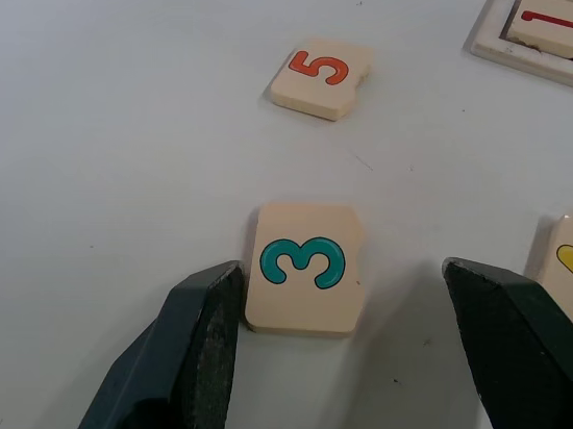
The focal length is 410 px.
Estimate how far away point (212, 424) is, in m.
0.065
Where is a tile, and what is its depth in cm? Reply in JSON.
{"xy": [304, 287], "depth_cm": 9.9}
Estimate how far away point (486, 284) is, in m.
0.077
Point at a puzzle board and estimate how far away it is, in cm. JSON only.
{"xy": [492, 44], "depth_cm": 15.7}
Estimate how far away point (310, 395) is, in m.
0.087
